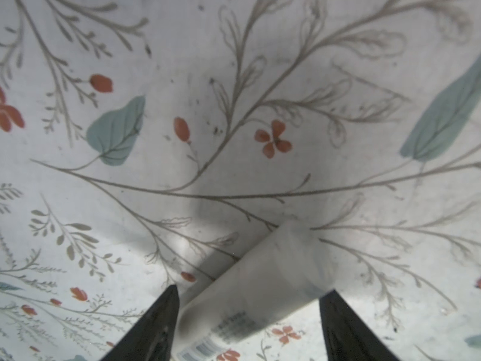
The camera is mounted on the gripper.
The side of the gripper that the glue stick seen at <215, 313> is on is the left.
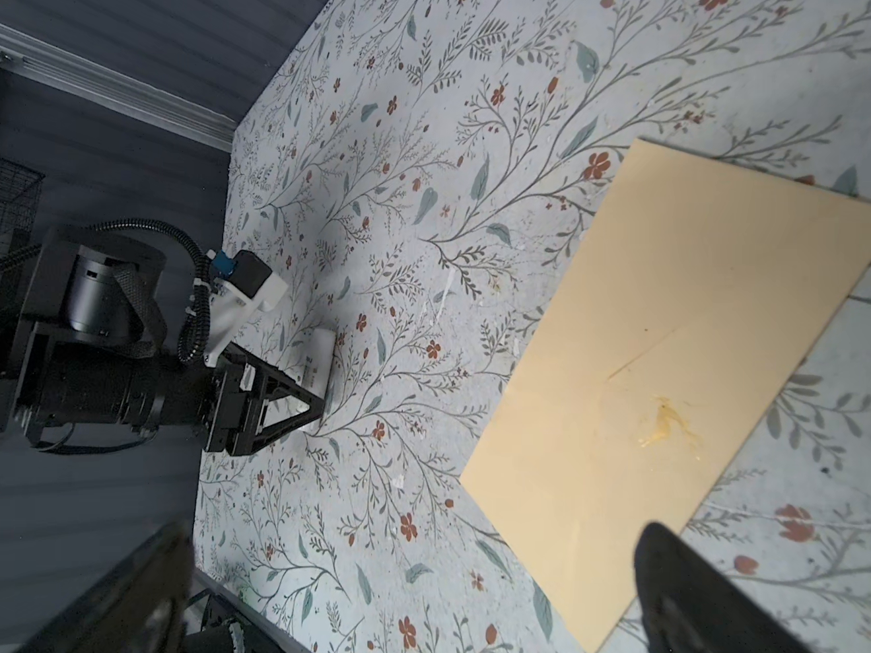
The side of the gripper that the envelope seen at <722, 257> is on is the right.
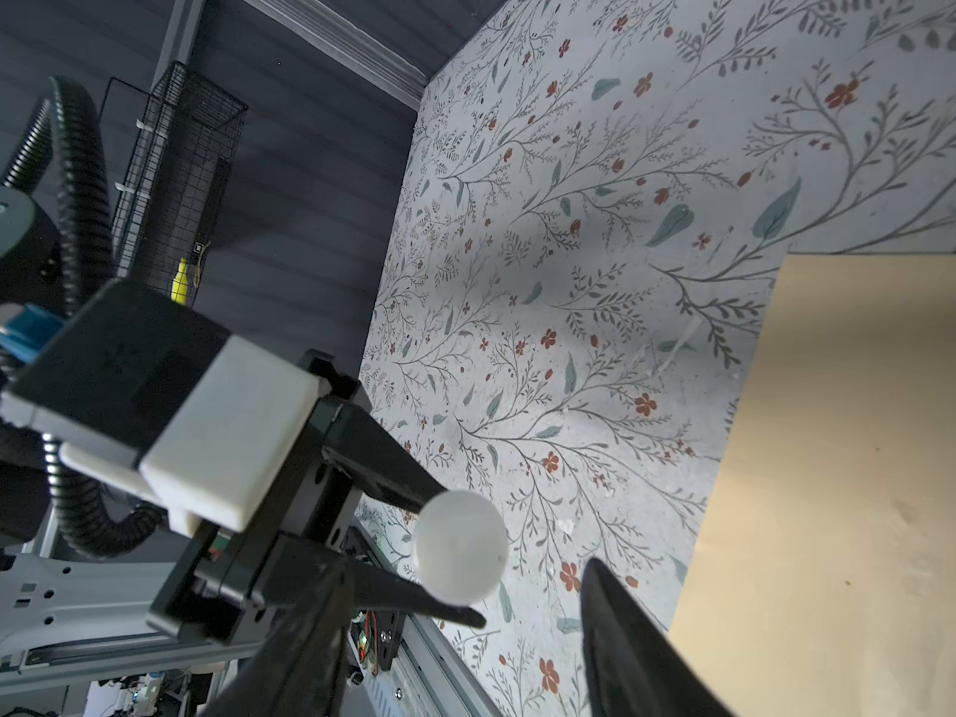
The side of the gripper that the tan paper seen at <891, 464> is on is the right.
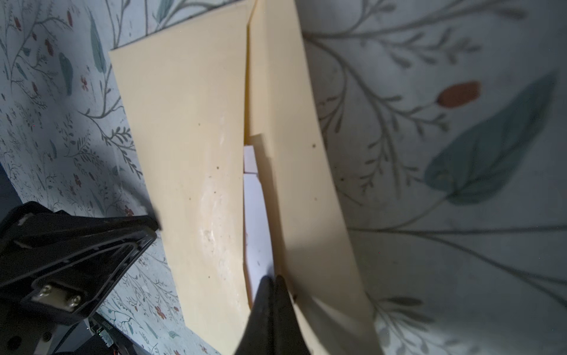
The side of the gripper that the tan envelope seen at <213, 80> is on is the left.
